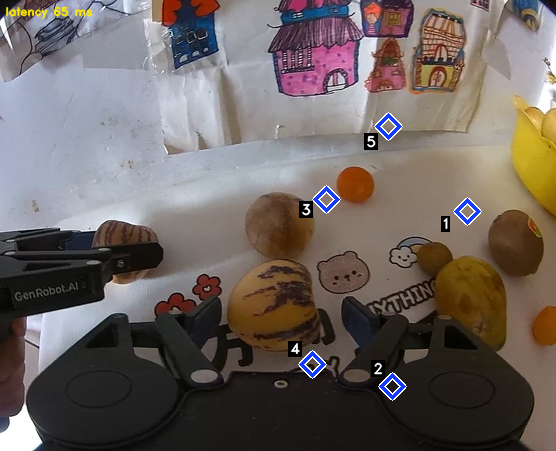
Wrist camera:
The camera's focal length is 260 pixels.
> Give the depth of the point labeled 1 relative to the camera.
I'd estimate 9 inches.
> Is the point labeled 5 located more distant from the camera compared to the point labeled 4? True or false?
true
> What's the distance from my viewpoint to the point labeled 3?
Depth: 9 inches.
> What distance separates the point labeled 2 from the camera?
Its depth is about 2 inches.
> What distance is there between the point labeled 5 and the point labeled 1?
Best guess: 5 inches.
